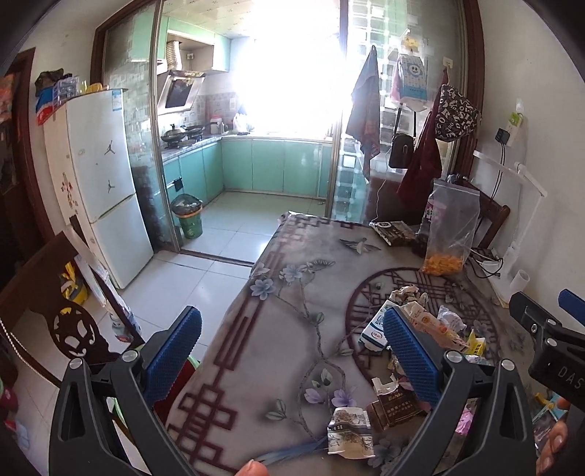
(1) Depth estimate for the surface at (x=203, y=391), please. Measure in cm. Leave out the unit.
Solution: 30.0
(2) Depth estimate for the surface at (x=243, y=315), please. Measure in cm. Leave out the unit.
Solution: 44.6
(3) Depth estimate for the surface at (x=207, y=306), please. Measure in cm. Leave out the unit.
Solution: 135.4
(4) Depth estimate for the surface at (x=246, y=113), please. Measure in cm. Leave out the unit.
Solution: 272.6
